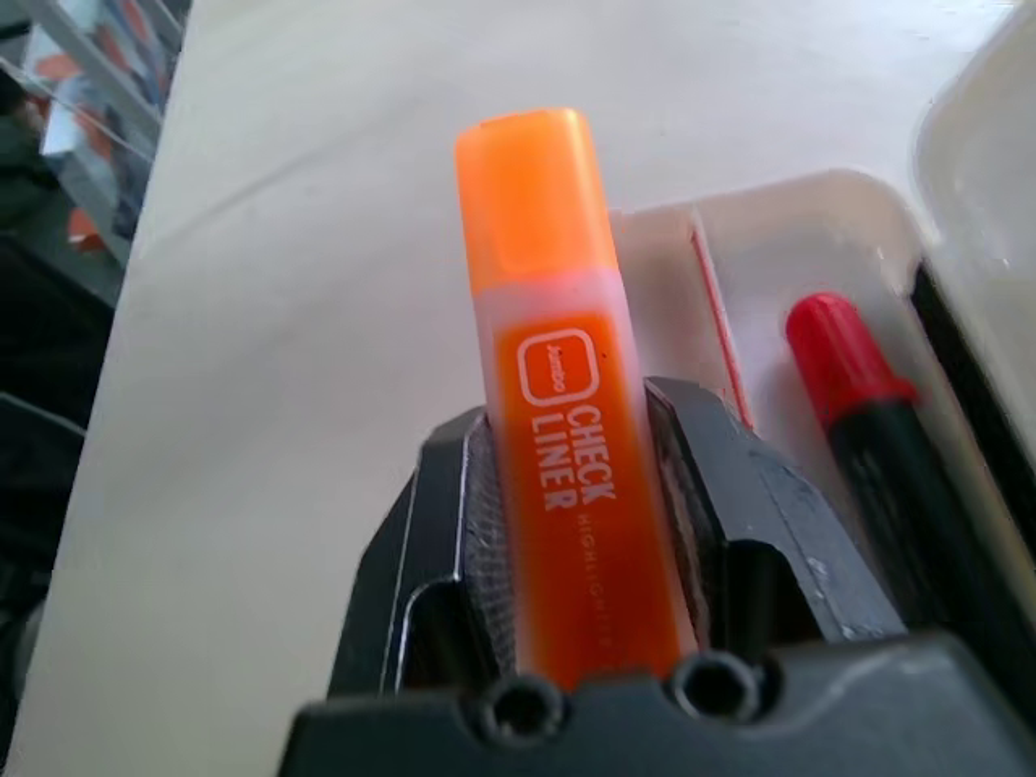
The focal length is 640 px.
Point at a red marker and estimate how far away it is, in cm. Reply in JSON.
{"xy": [866, 429], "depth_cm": 12.4}
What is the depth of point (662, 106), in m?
0.22
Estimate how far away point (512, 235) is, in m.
0.10
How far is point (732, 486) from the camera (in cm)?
6.9
